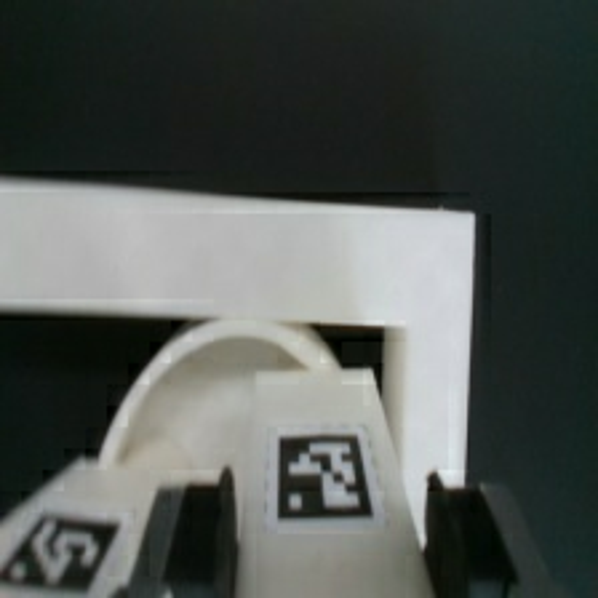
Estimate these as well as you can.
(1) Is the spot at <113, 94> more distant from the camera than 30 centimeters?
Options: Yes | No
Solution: No
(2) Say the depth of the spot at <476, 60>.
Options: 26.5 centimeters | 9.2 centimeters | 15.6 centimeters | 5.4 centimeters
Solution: 15.6 centimeters
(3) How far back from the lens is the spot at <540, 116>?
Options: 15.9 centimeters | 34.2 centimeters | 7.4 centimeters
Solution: 15.9 centimeters
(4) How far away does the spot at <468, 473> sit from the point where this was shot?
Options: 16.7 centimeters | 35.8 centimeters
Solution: 16.7 centimeters
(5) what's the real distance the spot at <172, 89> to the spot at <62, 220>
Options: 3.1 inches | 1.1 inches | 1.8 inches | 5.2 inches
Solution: 1.8 inches
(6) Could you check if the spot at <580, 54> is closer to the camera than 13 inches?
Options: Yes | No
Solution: Yes
